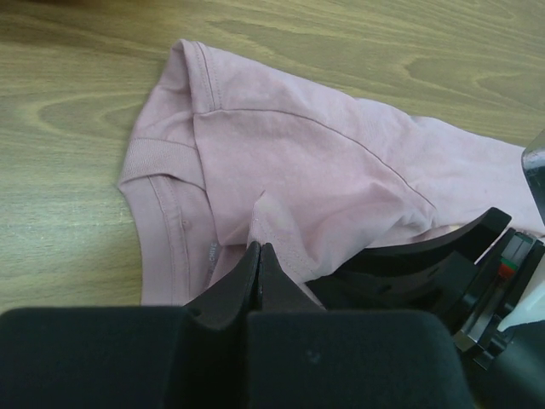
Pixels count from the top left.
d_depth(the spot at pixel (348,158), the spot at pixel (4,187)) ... 8.7 centimetres
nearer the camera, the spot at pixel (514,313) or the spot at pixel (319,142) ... The spot at pixel (514,313)
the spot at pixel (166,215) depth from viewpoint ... 20.9 centimetres
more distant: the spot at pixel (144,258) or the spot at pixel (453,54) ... The spot at pixel (453,54)
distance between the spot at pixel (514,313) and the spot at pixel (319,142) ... 16.6 centimetres
